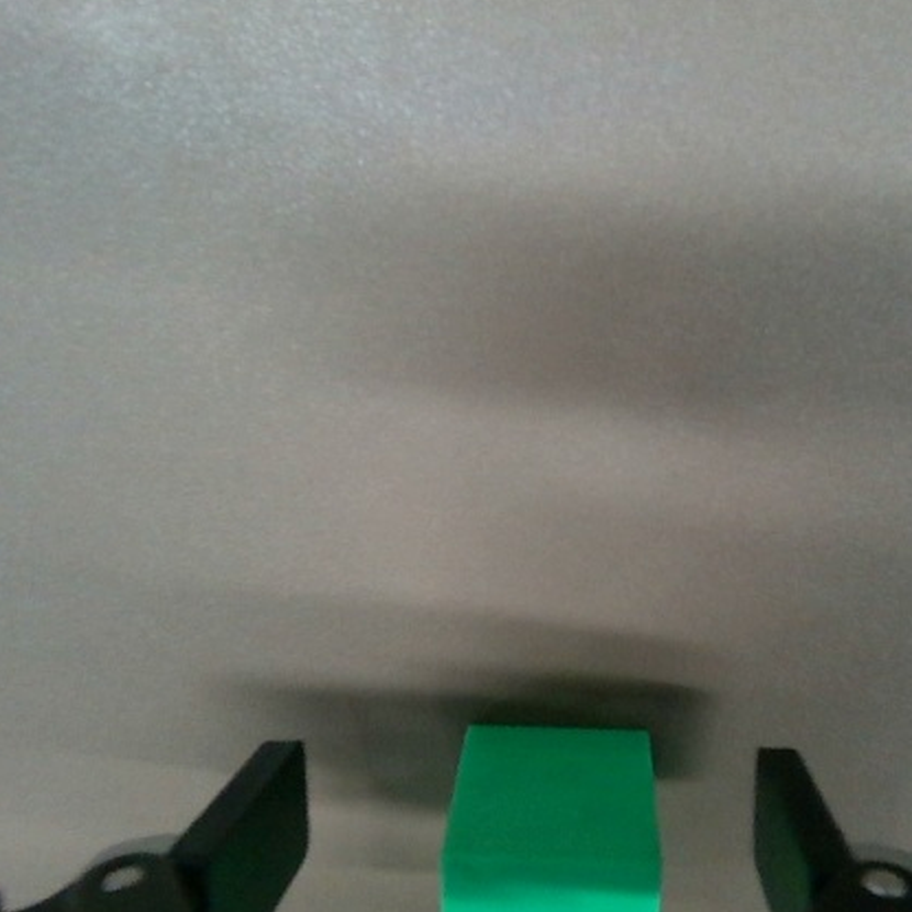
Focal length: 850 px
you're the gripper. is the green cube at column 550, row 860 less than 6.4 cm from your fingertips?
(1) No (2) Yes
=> (2) Yes
